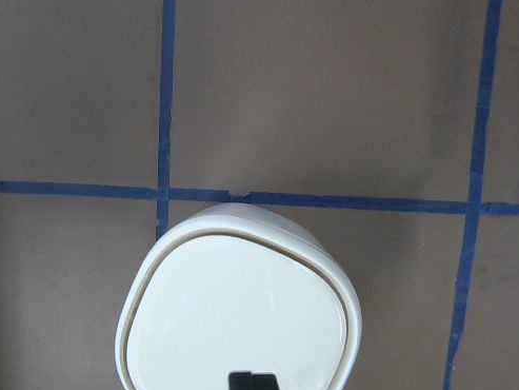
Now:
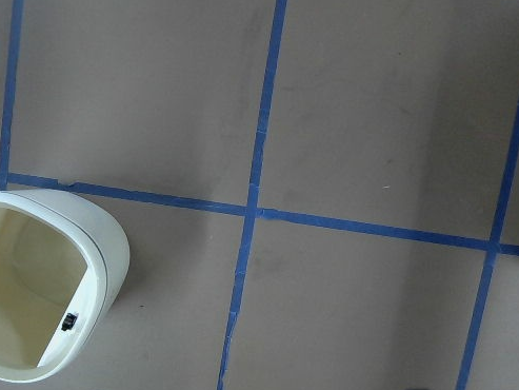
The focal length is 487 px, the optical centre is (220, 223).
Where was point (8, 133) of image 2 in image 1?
[167, 141]
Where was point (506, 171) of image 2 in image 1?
out of view
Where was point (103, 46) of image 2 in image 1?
[277, 23]
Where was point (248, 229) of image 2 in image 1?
[471, 230]
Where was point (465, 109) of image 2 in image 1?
out of view
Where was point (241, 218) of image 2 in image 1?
[461, 217]
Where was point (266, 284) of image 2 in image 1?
[497, 296]
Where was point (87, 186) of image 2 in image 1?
[266, 194]
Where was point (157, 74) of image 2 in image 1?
[346, 49]
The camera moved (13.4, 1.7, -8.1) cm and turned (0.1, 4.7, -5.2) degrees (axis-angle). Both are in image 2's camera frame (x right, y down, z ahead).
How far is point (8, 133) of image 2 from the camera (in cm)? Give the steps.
Match in image 1: (167, 141)
Lens distortion: small
Without the rotation = (167, 141) rotated by (-0.1, -4.7, 5.2) degrees = (134, 135)
Disparity in x = 134 - 8 = 126 px
Pixels from centre = 134 - 220 = -86 px
Depth = (focal length × move right - pixels from centre × move ahead) / disparity = (487 × 13.4 - (-86) × (-8.1)) / 126 = (6525.8 - 696.6) / 126 = 5829.2 / 126 = 46.3 cm
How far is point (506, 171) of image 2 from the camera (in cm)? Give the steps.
Match in image 1: out of view, so can't triangulate
Depth ≈ 45.6 cm
